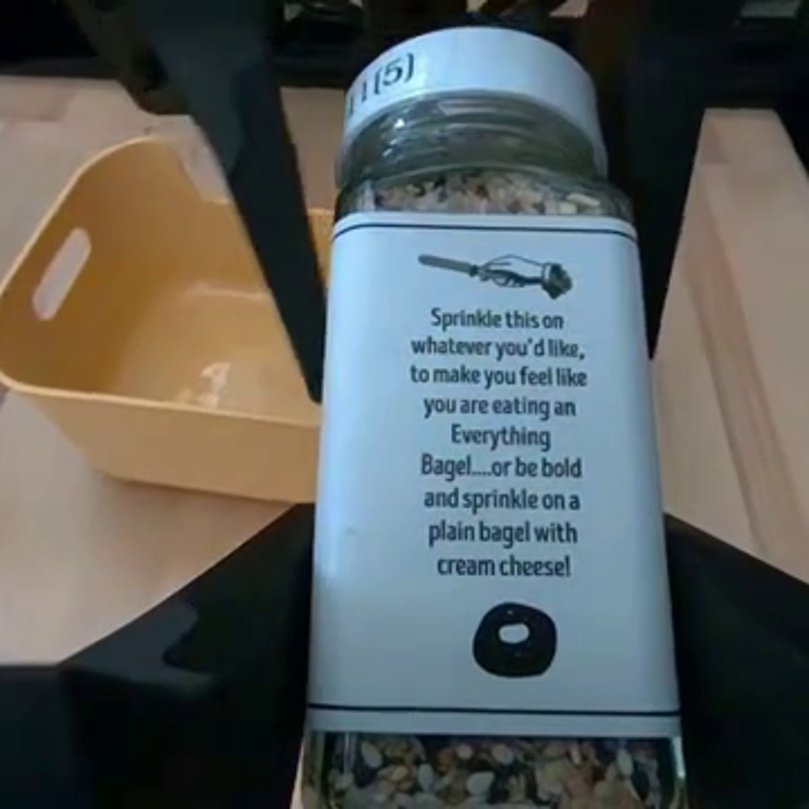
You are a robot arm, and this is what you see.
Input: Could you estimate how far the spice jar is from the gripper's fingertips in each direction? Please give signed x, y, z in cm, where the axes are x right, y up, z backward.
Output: 0.2, -1.3, 2.9
